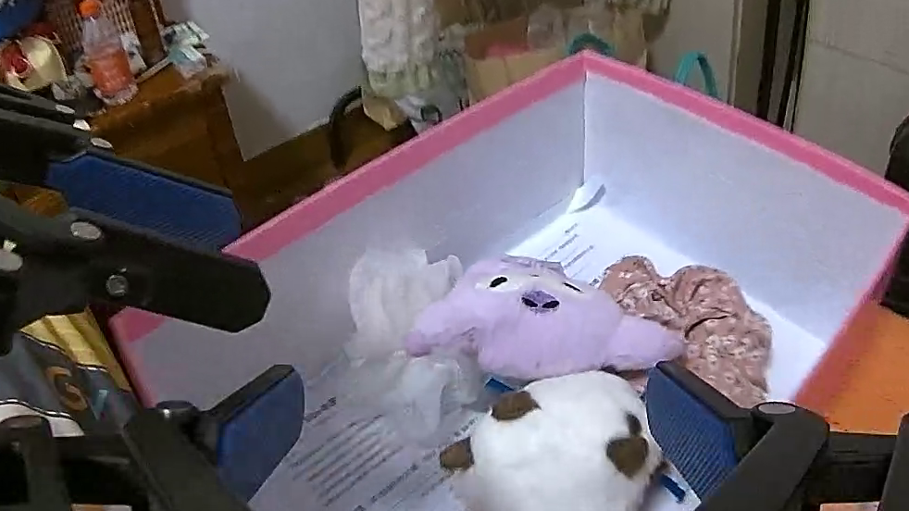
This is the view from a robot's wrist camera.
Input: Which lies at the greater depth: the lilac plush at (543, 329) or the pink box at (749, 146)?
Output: The pink box, it's more distant.
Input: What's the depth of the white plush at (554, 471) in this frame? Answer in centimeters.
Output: About 23.0 centimeters from the camera.
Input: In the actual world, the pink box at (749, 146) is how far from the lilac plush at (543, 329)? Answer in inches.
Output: Close to 5.7 inches.
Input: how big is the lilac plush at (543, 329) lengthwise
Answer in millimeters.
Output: Roughly 95 millimeters.
